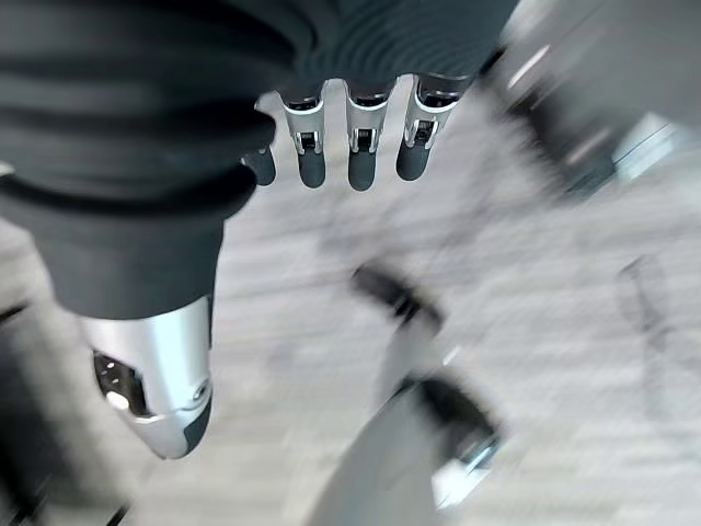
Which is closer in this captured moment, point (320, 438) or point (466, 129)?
point (466, 129)

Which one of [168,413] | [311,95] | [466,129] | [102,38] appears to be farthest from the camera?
[466,129]

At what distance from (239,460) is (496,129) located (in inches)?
35.18

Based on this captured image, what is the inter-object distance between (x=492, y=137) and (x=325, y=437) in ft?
2.201

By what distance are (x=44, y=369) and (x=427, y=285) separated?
3.352ft

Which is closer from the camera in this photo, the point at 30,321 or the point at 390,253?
the point at 390,253

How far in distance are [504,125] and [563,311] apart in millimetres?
323

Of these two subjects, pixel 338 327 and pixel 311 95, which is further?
pixel 338 327

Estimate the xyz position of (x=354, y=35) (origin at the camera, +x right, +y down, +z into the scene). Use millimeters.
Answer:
(4, -48, 69)

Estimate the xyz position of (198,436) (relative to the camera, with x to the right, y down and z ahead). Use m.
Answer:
(-0.038, 0.045, 0.098)

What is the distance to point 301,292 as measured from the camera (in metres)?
0.673

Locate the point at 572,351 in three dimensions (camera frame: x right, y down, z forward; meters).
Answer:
(0.417, 0.126, 0.604)

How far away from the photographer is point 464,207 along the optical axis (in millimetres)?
568

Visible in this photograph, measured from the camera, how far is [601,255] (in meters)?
0.548

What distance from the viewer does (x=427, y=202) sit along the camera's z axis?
0.577m

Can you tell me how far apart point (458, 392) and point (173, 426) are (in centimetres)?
26.0

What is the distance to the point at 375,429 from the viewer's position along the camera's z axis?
0.251 m

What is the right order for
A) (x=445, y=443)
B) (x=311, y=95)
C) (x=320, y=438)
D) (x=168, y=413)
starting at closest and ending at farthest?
1. (x=168, y=413)
2. (x=311, y=95)
3. (x=445, y=443)
4. (x=320, y=438)

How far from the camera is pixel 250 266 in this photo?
682mm

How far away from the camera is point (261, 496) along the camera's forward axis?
0.874 m

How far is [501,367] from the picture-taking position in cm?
63.9

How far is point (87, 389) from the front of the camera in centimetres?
91.2

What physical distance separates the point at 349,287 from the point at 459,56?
570mm
